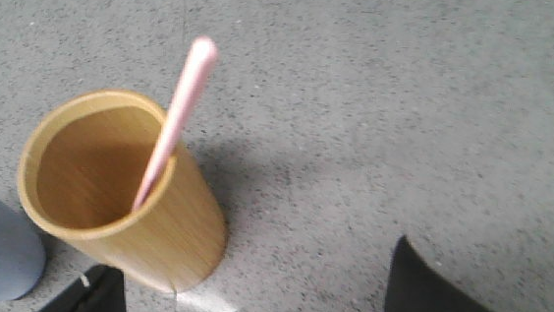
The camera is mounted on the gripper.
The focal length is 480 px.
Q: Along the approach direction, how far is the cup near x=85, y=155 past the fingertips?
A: 0.169 metres
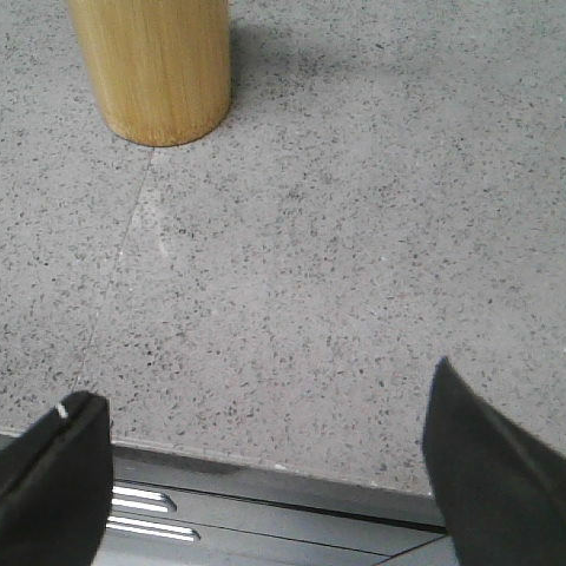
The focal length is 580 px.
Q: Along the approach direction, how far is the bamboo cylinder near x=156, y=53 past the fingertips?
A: 0.202 metres
